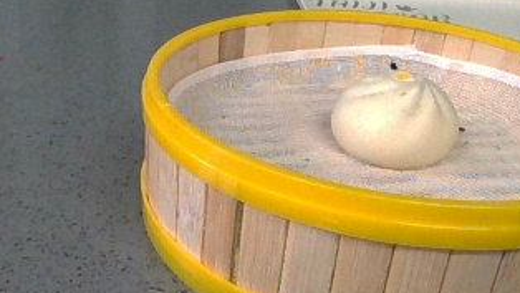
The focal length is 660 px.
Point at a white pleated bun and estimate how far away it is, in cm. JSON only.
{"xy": [394, 121], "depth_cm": 28.9}
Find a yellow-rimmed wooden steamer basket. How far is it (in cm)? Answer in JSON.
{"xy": [398, 283], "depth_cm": 21.6}
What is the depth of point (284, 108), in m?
0.35
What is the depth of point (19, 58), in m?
0.48
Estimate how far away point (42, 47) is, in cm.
50.6
